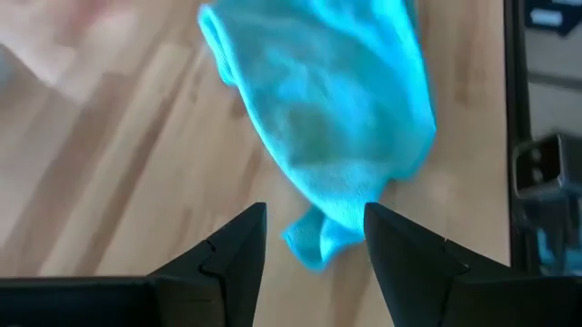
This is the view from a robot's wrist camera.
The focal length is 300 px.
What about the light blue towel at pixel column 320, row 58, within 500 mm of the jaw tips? yes
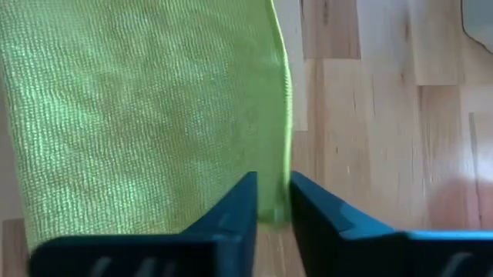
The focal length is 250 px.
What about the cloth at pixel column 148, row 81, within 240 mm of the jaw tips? yes
